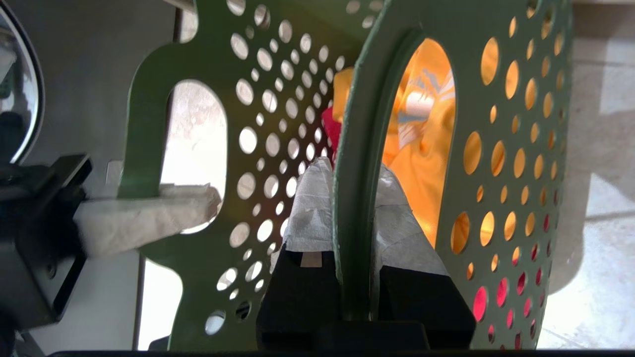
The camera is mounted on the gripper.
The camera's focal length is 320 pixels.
From where the picture was taken, the spot at [619, 255] is about 37.5 centimeters away.
The depth of the spot at [569, 217] is 40.1 centimeters.
The spot at [60, 82] is more remote from the camera than the spot at [616, 196] by 35.3 centimeters.
The spot at [15, 78] lies at a distance from the spot at [619, 255] of about 108.0 centimeters.
The spot at [586, 33] and the spot at [616, 196] are 19.7 centimeters apart.
The z-distance from the camera to the spot at [586, 33] is 37.9 centimeters.
Of the spot at [15, 78] and the spot at [62, 279], the lower depth value goes to the spot at [62, 279].
